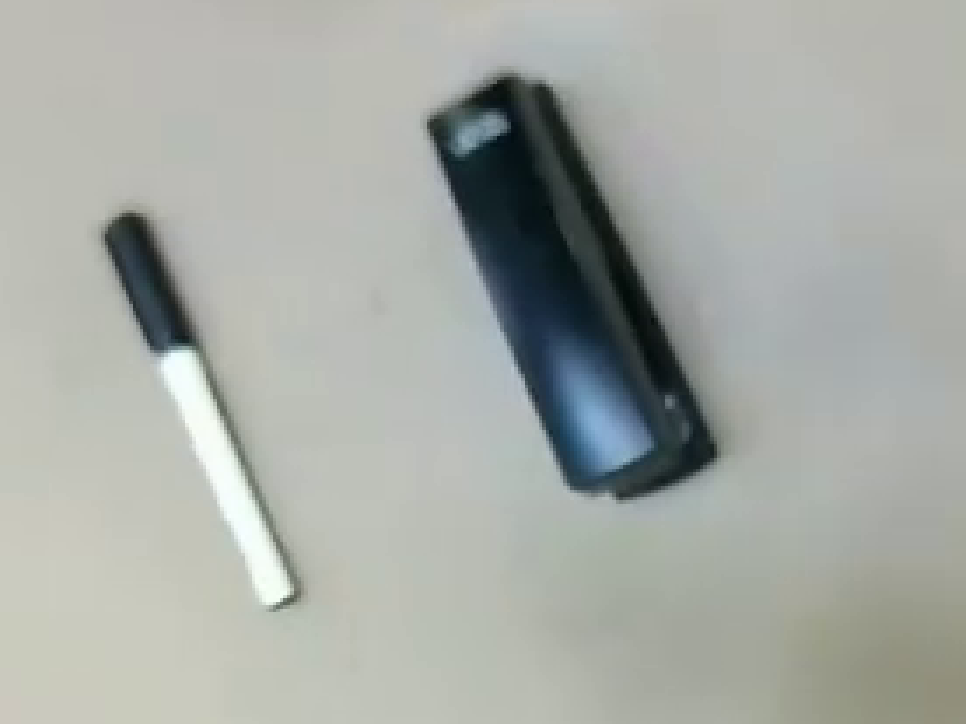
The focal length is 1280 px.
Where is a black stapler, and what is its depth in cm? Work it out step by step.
Position in the image: (617, 407)
Edges: (476, 92), (652, 488)
Apparent span = √((652 − 476)² + (488 − 92)²) = 433 px
Physical span ≈ 11.5 cm
Distance = focal length × physical span ÷ apparent span = 1280 × 11.5 ÷ 433 = 34.0 cm
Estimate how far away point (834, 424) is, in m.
0.347
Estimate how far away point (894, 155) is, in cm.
33.3
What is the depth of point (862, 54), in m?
0.333
